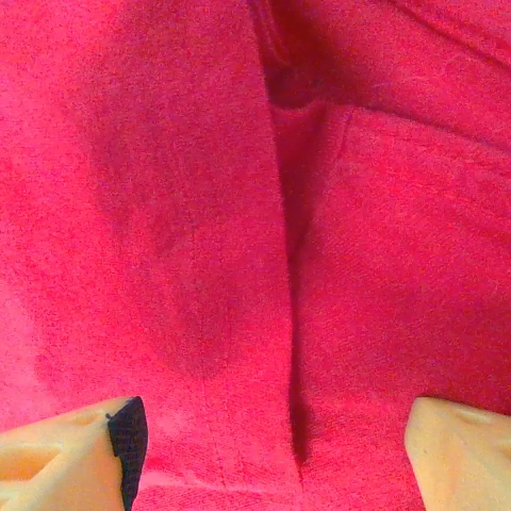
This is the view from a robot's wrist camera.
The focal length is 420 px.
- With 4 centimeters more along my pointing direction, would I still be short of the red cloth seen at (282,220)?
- No.
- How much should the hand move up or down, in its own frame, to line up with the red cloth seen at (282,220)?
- Up 4.1 centimeters.
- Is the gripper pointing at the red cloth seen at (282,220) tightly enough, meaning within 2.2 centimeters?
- No.
